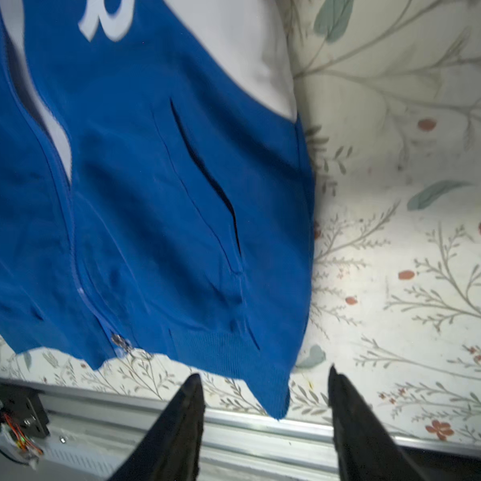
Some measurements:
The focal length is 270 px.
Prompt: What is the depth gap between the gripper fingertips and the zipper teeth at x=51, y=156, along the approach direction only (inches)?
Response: Along the tool axis, the zipper teeth at x=51, y=156 sits beyond the tool tip by 6.0 inches.

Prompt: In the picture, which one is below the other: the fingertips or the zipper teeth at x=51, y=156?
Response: In the picture, the fingertips are below the zipper teeth at x=51, y=156.

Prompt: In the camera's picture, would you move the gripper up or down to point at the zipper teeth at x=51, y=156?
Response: Seen from the hand camera, aiming at the zipper teeth at x=51, y=156 calls for a shift up.

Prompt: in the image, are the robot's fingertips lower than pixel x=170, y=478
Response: No.

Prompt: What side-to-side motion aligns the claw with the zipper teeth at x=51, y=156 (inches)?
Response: In the left-right direction, the zipper teeth at x=51, y=156 is displaced from the claw by 6.9 inches left.

